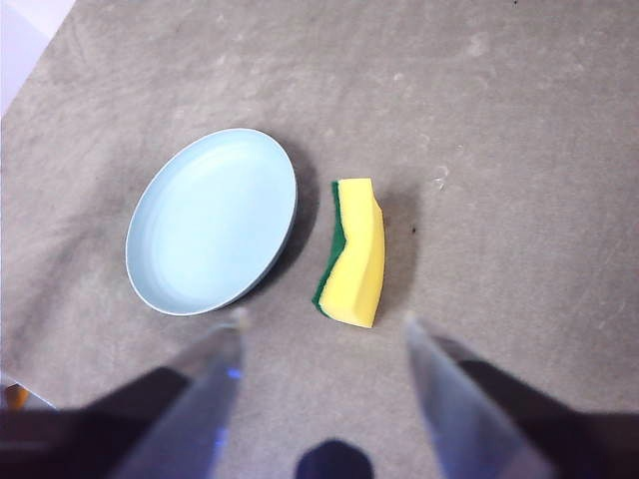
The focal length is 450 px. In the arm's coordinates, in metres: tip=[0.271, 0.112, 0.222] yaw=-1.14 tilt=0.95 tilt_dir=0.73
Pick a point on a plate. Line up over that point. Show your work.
Plate: at (212, 222)
Where the gripper would land: (443, 423)
Error right in the picture ≈ -0.211 m
Error up in the picture ≈ 0.200 m
Picture right, in the arm's axes = (cos(yaw), sin(yaw)) = (cos(-1.14), sin(-1.14)) = (0.418, -0.909)
Picture up, in the arm's axes = (-sin(yaw), cos(yaw)) = (0.909, 0.418)
Move = error right × picture right + error up × picture up = -0.211 × (0.418, -0.909) + 0.200 × (0.909, 0.418) = (0.094, 0.275) m
Target = tip + move = (0.271, 0.112) + (0.094, 0.275) = (0.365, 0.387) m
Length of the move = √(0.094² + 0.275²) = 0.291 m
Lined up to begin with (within 0.02 m)? 0.291 ≥ 0.02, so no
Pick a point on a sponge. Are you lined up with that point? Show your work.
Sponge: at (349, 289)
Where the gripper would land: (443, 423)
Error right in the picture ≈ -0.043 m
Error up in the picture ≈ 0.078 m
Picture right, in the arm's axes = (cos(yaw), sin(yaw)) = (cos(-1.14), sin(-1.14)) = (0.418, -0.909)
Picture up, in the arm's axes = (-sin(yaw), cos(yaw)) = (0.909, 0.418)
Move = error right × picture right + error up × picture up = -0.043 × (0.418, -0.909) + 0.078 × (0.909, 0.418) = (0.053, 0.072) m
Target = tip + move = (0.271, 0.112) + (0.053, 0.072) = (0.324, 0.184) m
Length of the move = √(0.053² + 0.072²) = 0.089 m
Lined up (within 0.02 m)? 0.089 ≥ 0.02, so no
